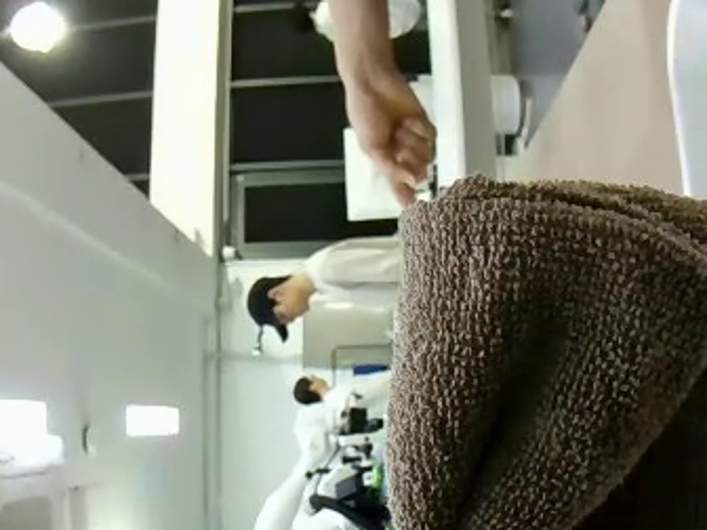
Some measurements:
### Kindly provide the distance between the cloth at column 619, row 415 and point column 66, row 522. Give it in feet.
About 11.6 ft, straight-line.

### depth from camera for the cloth at column 619, row 415
Give it in feet.
Looks like 0.4 ft.

### What depth does the camera see point column 129, row 284 at, in feet?
About 13.7 ft from the camera.

### Determine whether point column 17, row 406 is positioned at a distance of less than 21 ft from the camera.
Yes.

### What's the camera depth reading for point column 571, row 287, in feet?
I'd say 0.4 ft.

### What's the extra depth of point column 245, row 470 beyond point column 66, row 522, in feet?
Roughly 7.9 ft farther from the camera.

### Report the depth value at point column 310, row 232. Give it in feet.
Around 20.5 ft.

